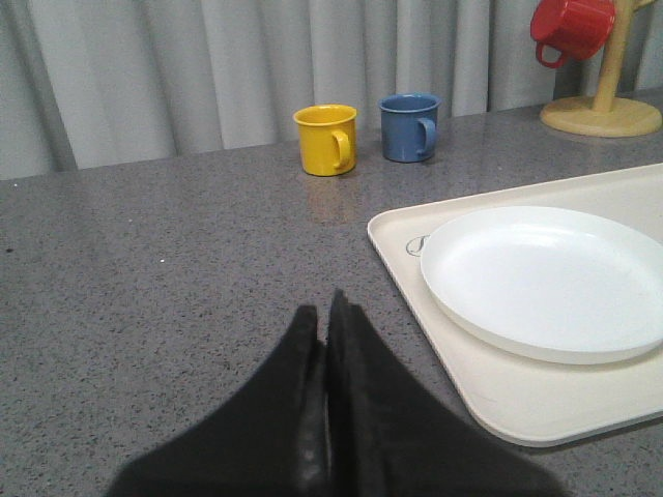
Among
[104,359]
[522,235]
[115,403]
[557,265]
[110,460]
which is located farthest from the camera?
[522,235]

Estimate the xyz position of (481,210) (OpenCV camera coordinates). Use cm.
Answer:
(13.4, -1.3, 45.9)

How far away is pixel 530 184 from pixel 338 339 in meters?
0.494

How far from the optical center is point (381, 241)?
462 mm

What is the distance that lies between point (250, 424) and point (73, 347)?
354 millimetres

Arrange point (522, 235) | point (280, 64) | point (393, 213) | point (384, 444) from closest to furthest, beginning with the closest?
point (384, 444)
point (522, 235)
point (393, 213)
point (280, 64)

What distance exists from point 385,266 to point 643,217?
0.244 metres

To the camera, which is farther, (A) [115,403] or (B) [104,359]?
(B) [104,359]

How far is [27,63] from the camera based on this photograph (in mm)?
640

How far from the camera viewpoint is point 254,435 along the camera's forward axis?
0.066m

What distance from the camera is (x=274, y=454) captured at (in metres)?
0.062

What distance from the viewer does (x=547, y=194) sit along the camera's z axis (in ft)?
1.696

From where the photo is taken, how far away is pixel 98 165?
69.6cm

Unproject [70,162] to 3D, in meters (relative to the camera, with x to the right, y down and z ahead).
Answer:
(-0.361, -0.088, 0.706)

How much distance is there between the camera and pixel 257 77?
68.7 centimetres

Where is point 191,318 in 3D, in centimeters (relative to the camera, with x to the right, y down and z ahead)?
(-10.8, 7.1, 38.8)

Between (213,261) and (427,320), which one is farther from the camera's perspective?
(213,261)

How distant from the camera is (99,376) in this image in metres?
0.342

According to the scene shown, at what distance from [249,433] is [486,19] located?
0.754m

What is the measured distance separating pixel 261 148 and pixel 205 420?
66.6 cm

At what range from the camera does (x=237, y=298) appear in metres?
0.405

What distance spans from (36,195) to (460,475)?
68.3cm
